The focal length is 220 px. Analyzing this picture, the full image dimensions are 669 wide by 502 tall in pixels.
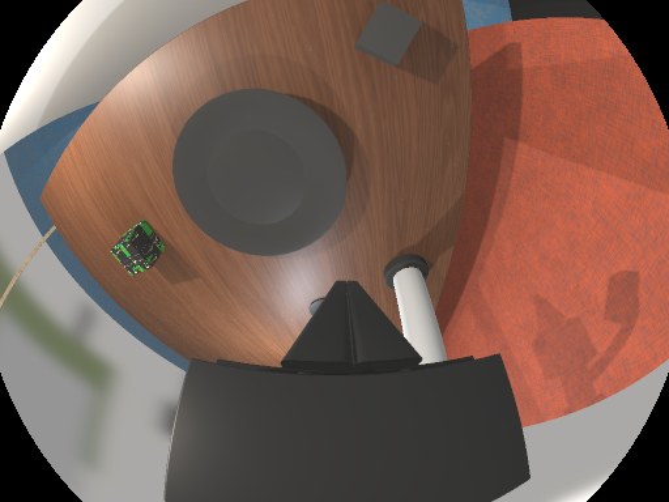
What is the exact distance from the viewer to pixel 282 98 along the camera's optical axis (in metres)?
0.209

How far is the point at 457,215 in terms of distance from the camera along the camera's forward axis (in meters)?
0.337

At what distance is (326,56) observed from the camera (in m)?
0.188

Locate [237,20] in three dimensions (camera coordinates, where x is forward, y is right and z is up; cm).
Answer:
(14.2, -11.7, 27.7)

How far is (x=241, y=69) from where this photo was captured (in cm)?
19.1

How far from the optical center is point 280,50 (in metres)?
0.179

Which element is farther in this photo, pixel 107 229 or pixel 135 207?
pixel 107 229

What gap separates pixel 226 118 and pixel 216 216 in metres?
0.163

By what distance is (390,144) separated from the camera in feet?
0.868

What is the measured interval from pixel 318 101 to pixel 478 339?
789 mm

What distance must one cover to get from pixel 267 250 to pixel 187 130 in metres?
0.234

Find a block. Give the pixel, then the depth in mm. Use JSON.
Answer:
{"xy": [388, 33], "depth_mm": 146}

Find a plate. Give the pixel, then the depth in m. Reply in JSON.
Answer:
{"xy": [259, 171], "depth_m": 0.286}

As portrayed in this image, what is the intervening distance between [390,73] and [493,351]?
0.719 metres

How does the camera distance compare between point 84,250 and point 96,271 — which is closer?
point 84,250

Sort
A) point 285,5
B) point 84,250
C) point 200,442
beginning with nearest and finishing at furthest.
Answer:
point 200,442 → point 285,5 → point 84,250

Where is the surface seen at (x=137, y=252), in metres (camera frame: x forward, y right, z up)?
(0.308, -0.379, -0.004)

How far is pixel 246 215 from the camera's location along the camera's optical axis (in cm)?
33.4

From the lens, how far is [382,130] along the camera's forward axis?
0.826 feet

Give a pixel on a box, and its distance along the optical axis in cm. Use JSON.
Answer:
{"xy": [139, 249], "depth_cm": 31.1}
